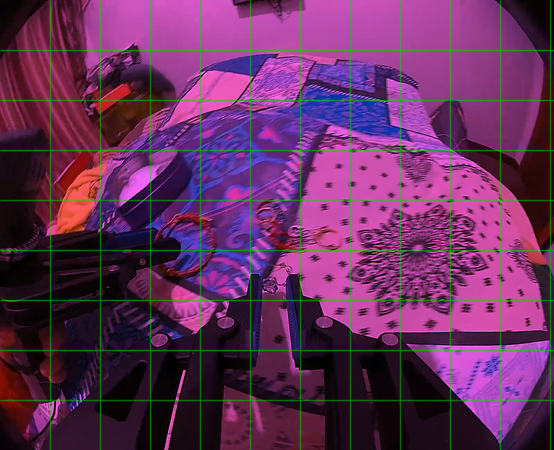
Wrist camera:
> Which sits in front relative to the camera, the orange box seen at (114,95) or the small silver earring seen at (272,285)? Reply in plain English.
The small silver earring sits closer.
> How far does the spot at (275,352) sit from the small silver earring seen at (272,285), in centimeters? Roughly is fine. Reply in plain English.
roughly 5 centimeters
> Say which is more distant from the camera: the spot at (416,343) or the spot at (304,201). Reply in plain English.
The spot at (304,201), by depth.
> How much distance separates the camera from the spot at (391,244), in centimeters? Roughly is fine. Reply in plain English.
Somewhere near 14 centimeters.
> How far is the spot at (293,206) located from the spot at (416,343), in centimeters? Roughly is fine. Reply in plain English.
About 14 centimeters, straight-line.
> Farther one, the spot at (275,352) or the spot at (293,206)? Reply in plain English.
The spot at (293,206) is further.
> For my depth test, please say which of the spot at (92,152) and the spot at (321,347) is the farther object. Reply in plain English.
That's the spot at (92,152).
